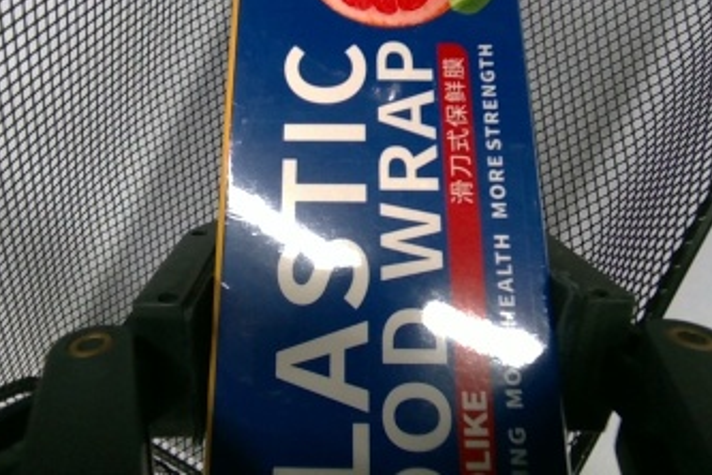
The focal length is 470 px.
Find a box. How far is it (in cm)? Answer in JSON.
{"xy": [383, 362], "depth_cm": 7.5}
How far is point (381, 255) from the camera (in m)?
0.078
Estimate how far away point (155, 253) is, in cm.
19.9
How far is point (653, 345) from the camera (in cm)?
6.6
